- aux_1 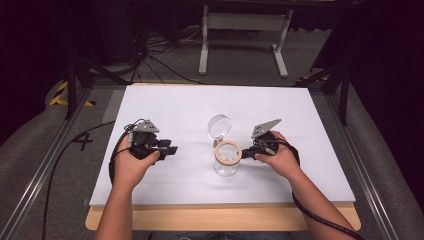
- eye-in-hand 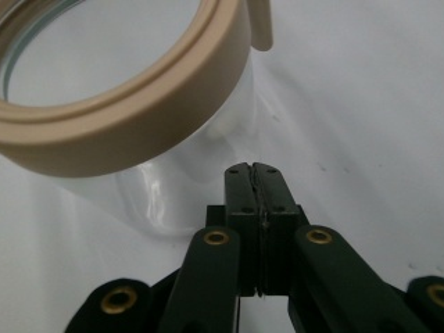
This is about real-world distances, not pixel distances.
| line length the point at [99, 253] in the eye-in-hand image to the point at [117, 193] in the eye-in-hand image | 3.0 centimeters |
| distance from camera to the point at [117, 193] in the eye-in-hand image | 15.4 centimeters |
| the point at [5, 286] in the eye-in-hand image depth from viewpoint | 14.5 centimeters |
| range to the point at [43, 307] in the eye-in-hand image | 13.8 centimeters |
